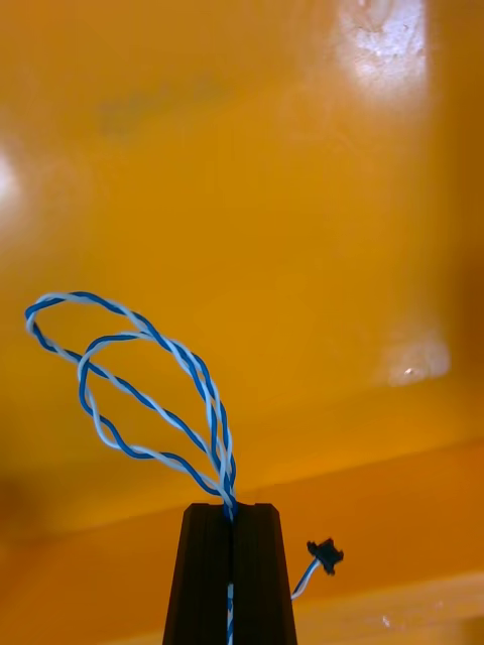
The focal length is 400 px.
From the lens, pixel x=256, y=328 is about 19.0 cm away.
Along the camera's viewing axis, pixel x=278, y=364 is 19.8 cm out.
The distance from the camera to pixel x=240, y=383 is 20.2 cm.
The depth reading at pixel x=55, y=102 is 15.0 cm.
